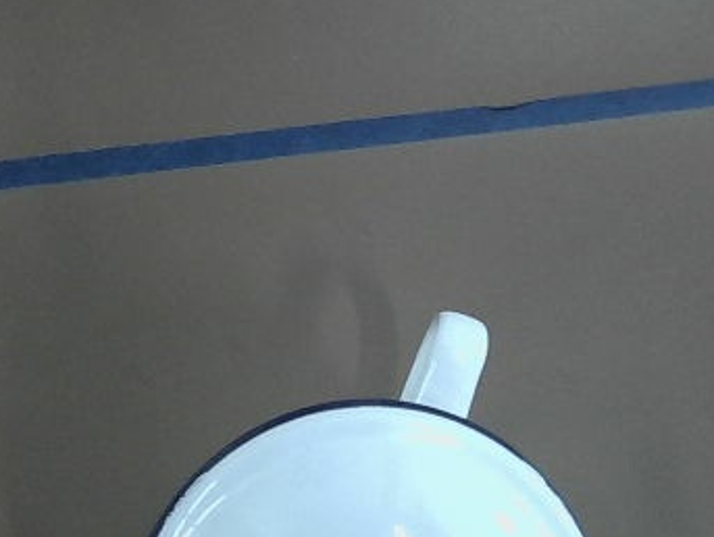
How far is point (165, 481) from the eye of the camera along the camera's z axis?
1.030ft

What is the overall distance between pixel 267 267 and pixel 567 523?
14.6cm

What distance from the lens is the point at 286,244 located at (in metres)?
0.33

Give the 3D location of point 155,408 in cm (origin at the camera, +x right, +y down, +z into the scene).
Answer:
(-6.7, 4.6, 31.7)

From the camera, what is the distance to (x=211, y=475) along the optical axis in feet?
0.70

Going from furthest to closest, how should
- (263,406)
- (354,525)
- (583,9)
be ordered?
(583,9), (263,406), (354,525)

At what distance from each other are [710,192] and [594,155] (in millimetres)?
42

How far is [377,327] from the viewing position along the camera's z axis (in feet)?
1.06

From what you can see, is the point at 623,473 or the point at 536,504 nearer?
the point at 536,504

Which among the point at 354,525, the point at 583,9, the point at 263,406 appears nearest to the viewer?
the point at 354,525

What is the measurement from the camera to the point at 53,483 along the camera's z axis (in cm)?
31.2

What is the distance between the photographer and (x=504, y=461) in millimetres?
215

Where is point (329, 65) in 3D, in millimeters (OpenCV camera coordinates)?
(-9, -69, 335)

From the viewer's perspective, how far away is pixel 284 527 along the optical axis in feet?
0.68

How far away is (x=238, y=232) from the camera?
1.070ft

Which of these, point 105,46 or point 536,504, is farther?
point 105,46

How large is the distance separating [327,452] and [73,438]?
0.14 meters

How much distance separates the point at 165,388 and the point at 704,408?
18.1 cm

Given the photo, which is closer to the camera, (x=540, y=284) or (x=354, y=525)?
(x=354, y=525)

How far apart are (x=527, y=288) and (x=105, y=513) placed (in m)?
0.16

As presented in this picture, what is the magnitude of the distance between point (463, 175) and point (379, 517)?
0.506 feet

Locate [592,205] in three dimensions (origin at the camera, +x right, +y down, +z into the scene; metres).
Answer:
(0.080, -0.022, 0.333)

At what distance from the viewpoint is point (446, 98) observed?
335 mm
